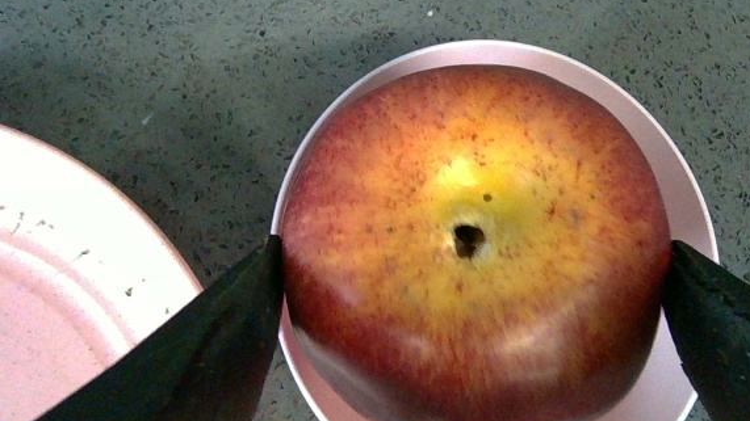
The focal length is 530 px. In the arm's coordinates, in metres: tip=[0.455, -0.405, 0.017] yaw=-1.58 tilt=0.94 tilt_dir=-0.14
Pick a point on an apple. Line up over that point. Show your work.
Apple: at (474, 227)
Going straight down, the gripper lands at: (465, 256)
Gap right in the image ~ -0.004 m
Gap up in the image ~ 0.001 m
Image right, in the arm's axes = (cos(yaw), sin(yaw)) = (cos(-1.58), sin(-1.58)) = (-0.009, -1.000)
Image up, in the arm's axes = (-sin(yaw), cos(yaw)) = (1.000, -0.009)
Move = gap right * image right + gap up * image up = -0.004 * (-0.009, -1.000) + 0.001 * (1.000, -0.009) = (0.001, 0.004) m
Goal = tip + move = (0.455, -0.405) + (0.001, 0.004) = (0.456, -0.401) m
Length of the move = sqrt(0.001**2 + 0.004**2) = 0.004 m
Lined up before the move (within 0.02 m)? 0.004 < 0.02, so yes
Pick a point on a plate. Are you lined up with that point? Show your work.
Plate: at (95, 277)
Going straight down, the gripper lands at: (465, 256)
Gap right in the image ~ -0.092 m
Gap up in the image ~ 0.002 m
Image right, in the arm's axes = (cos(yaw), sin(yaw)) = (cos(-1.58), sin(-1.58)) = (-0.009, -1.000)
Image up, in the arm's axes = (-sin(yaw), cos(yaw)) = (1.000, -0.009)
Move = gap right * image right + gap up * image up = -0.092 * (-0.009, -1.000) + 0.002 * (1.000, -0.009) = (0.003, 0.092) m
Goal = tip + move = (0.455, -0.405) + (0.003, 0.092) = (0.458, -0.313) m
Length of the move = sqrt(0.003**2 + 0.092**2) = 0.092 m
Lined up (within 0.02 m)? 0.092 >= 0.02, so no
